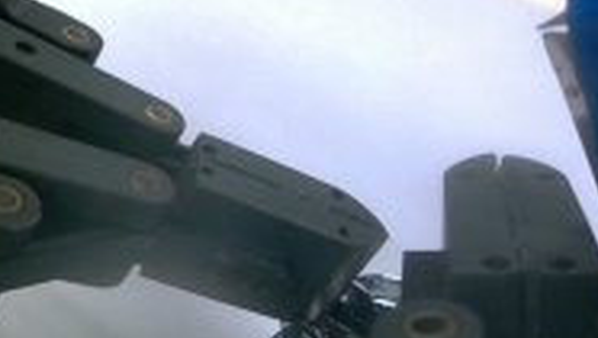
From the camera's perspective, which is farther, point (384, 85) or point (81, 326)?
point (384, 85)

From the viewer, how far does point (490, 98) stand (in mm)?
247

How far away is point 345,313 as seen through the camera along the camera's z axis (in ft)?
0.48

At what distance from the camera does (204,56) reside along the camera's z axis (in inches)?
10.65

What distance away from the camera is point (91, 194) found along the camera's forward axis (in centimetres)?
10.9

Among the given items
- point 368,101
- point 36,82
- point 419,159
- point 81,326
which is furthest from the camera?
point 368,101

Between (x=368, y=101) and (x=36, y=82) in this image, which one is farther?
(x=368, y=101)

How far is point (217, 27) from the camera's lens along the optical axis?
286 millimetres

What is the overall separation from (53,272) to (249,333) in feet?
0.24

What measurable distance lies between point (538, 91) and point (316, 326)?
14.6cm

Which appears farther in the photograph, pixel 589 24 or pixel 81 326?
pixel 81 326

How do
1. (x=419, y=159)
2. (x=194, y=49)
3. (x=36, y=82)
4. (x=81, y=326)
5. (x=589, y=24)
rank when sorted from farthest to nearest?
(x=194, y=49) > (x=419, y=159) > (x=81, y=326) > (x=36, y=82) > (x=589, y=24)

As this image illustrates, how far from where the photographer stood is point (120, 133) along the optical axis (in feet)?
0.42

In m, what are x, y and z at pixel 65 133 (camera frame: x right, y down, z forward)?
(-0.039, -0.006, 0.129)

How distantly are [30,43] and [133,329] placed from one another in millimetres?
78

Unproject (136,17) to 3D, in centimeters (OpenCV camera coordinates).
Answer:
(-6.2, -6.0, 29.3)

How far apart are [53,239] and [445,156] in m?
0.14

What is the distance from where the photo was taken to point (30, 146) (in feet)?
0.36

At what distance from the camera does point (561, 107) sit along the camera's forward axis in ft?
0.79

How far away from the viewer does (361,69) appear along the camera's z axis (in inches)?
10.31

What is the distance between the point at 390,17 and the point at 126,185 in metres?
0.20

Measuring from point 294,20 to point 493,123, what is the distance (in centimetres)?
9.8

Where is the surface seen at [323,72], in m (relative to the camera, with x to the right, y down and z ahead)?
(0.010, -0.036, 0.261)
